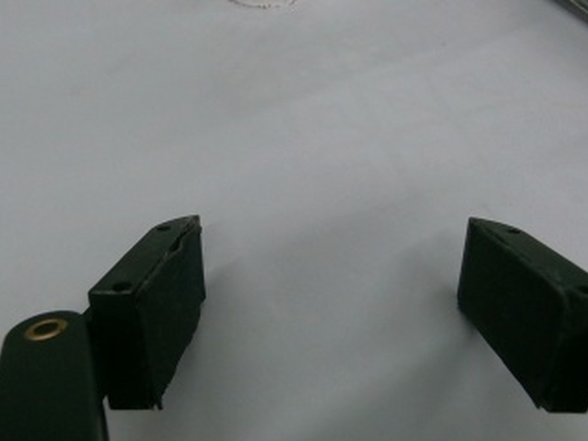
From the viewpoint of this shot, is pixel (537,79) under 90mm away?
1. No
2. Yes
1

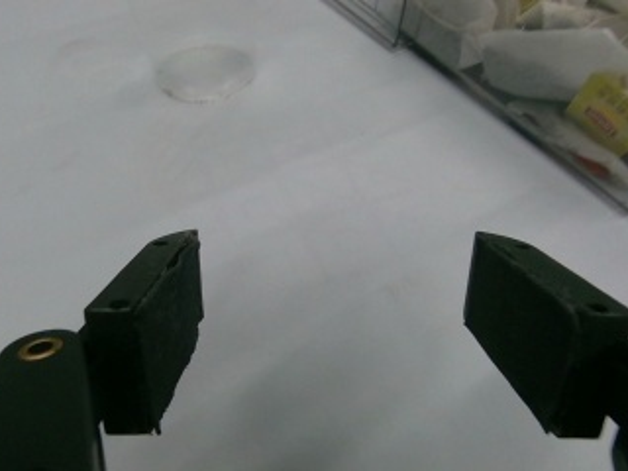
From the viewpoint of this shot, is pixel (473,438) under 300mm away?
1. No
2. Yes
2

